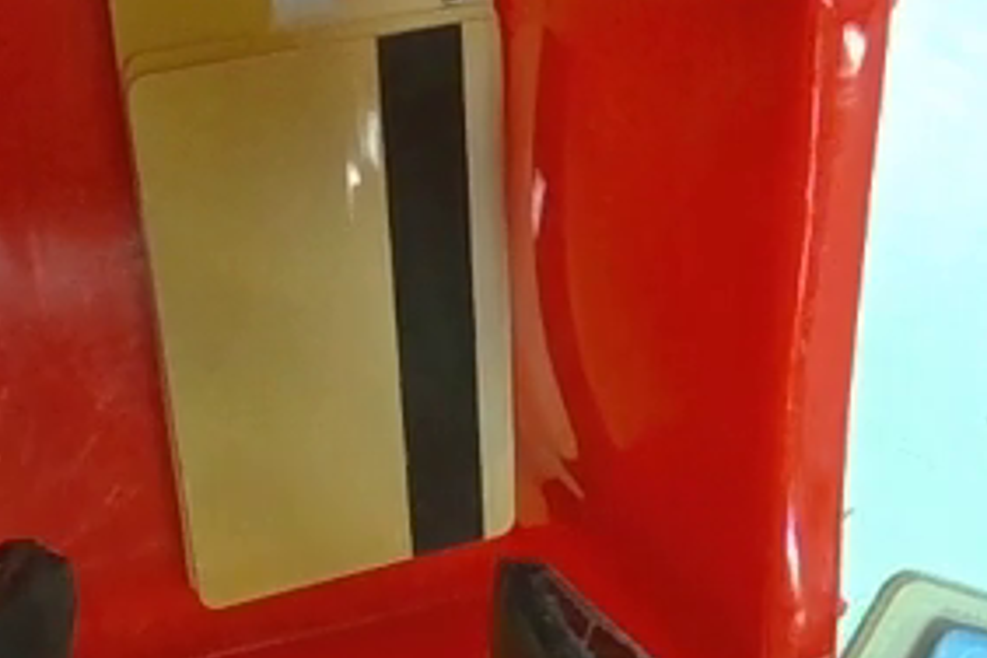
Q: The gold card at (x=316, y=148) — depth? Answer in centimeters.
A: Roughly 21.4 centimeters from the viewpoint.
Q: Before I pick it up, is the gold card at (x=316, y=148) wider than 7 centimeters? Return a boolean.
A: False
